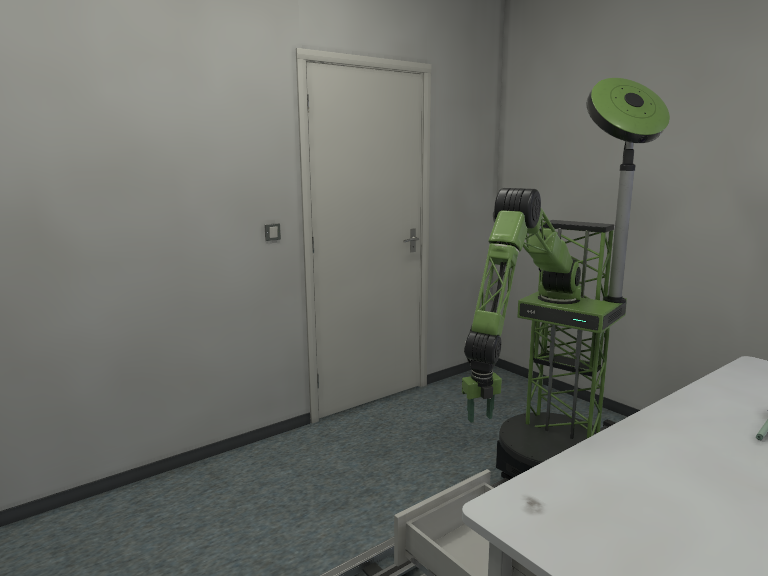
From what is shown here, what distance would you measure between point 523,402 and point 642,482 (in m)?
2.174

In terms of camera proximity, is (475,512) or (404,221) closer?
(475,512)

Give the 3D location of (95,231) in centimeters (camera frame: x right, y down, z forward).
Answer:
(-123.7, -24.2, 237.0)

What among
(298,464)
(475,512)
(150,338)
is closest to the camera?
(475,512)

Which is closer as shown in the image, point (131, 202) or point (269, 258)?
point (131, 202)

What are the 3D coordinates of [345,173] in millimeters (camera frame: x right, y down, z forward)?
(-214, -638, 3080)

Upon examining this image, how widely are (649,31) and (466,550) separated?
2.689 meters

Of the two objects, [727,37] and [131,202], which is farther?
[727,37]

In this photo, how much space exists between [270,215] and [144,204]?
0.616 m

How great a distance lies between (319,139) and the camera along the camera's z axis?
2.942 meters

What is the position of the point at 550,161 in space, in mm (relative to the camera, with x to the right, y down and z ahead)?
(1046, -794, 3473)

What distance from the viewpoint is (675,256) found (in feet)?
9.661

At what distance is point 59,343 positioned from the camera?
2366 millimetres

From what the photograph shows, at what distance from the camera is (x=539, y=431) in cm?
260.5

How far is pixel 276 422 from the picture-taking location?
10.188 ft

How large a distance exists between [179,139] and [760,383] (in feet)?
8.283

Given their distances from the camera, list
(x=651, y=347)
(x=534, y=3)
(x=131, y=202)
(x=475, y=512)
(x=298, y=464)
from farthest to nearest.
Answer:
(x=534, y=3) > (x=651, y=347) > (x=298, y=464) > (x=131, y=202) > (x=475, y=512)

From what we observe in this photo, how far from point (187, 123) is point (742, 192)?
2.631m

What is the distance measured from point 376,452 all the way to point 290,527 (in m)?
0.698

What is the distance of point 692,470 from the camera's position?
1.404 m

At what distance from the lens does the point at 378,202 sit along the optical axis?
128.13 inches

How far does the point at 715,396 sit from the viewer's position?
5.998 feet

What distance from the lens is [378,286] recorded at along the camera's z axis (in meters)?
3.372
